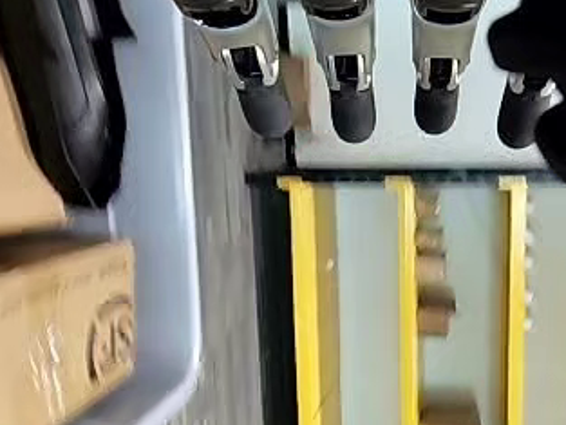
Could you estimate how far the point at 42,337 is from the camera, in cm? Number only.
41.5
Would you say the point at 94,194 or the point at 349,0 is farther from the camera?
point at 94,194
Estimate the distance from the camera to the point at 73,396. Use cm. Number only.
44.6
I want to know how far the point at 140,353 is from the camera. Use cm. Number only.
53.4
